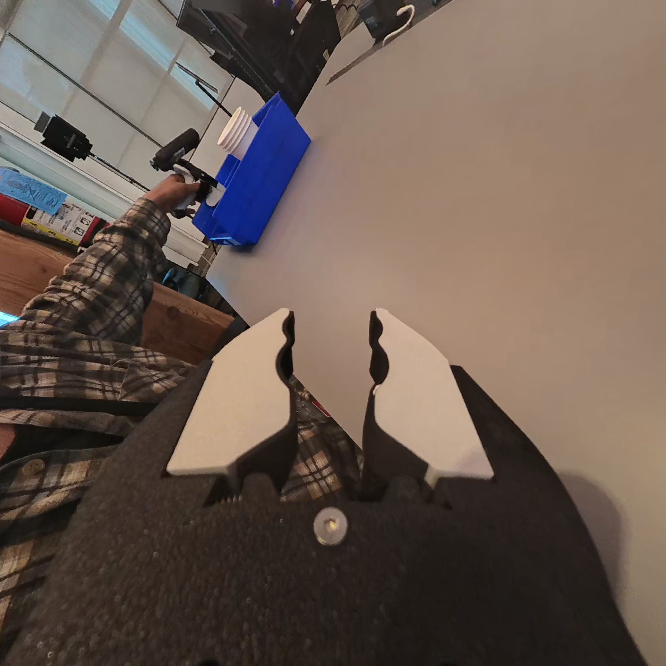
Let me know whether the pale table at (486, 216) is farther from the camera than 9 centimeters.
yes

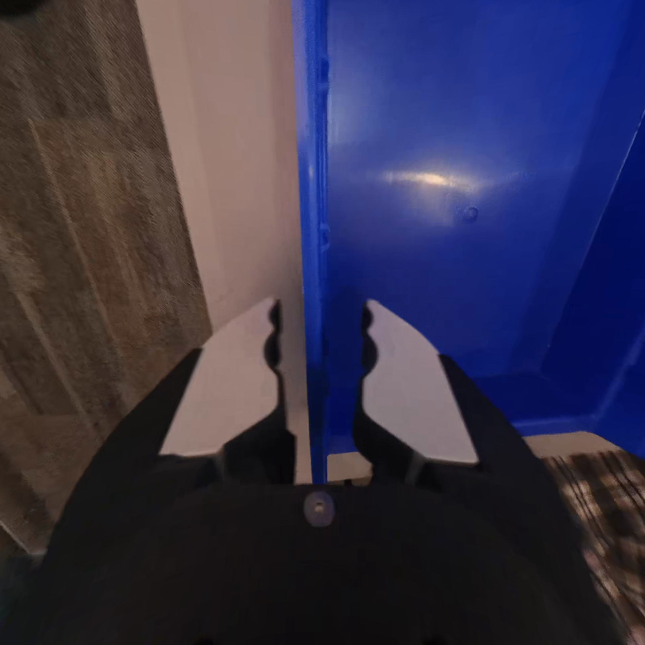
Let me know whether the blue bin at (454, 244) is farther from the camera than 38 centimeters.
no

